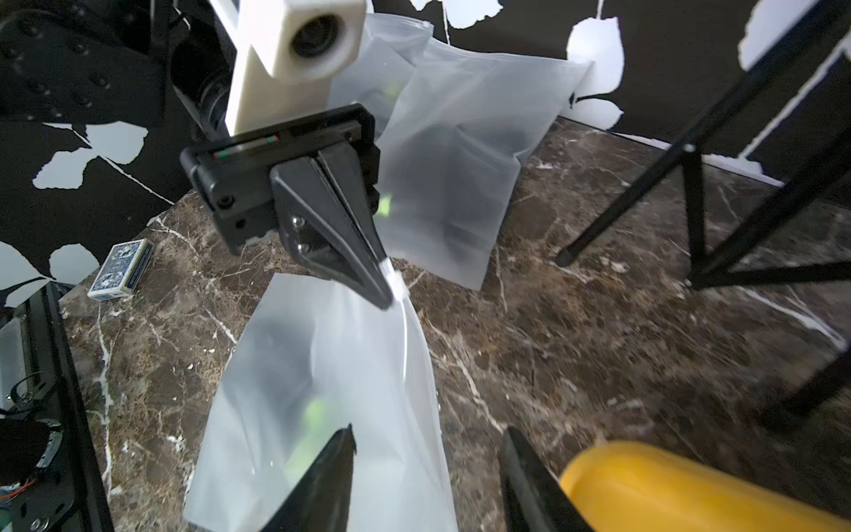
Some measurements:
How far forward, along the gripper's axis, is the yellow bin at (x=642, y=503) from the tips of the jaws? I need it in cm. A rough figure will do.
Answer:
6
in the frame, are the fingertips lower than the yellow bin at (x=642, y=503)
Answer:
no
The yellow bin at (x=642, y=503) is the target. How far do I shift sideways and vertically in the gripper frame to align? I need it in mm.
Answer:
right: 162; down: 151
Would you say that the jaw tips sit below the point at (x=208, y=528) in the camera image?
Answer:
no
